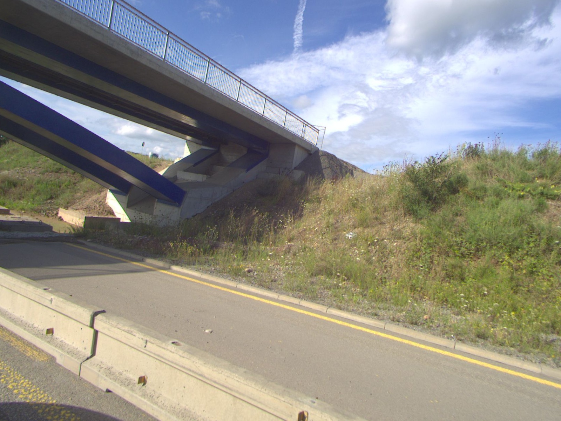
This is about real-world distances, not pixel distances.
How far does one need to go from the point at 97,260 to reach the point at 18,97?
30.0 feet

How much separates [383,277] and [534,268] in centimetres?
347

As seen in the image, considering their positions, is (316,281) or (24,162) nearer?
(316,281)

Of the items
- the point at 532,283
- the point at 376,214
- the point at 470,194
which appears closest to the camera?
the point at 532,283

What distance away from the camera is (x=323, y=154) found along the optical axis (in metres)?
26.6

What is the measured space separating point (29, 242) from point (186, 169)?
17831mm

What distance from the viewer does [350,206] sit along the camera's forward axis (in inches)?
547

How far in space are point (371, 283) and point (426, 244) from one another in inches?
115

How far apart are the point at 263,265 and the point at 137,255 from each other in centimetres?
320

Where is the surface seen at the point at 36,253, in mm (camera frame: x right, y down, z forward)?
(-5472, 920, 7845)

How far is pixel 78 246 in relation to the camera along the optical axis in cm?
954

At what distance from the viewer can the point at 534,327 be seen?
213 inches

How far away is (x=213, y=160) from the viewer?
28864 millimetres

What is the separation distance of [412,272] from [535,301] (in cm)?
265

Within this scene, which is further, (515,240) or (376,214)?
(376,214)

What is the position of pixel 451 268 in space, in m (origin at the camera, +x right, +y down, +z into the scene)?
(4.16, 1.37, 8.33)

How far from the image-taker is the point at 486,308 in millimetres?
6227

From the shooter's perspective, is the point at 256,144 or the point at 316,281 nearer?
the point at 316,281

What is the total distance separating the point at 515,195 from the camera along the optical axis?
10311 millimetres

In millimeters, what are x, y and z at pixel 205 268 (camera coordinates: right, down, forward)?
(-1725, 1302, 8008)

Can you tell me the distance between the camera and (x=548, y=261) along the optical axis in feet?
26.5

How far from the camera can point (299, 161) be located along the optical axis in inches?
1030

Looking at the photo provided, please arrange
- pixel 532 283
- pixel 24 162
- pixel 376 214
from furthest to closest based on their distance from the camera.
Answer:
pixel 24 162 > pixel 376 214 > pixel 532 283
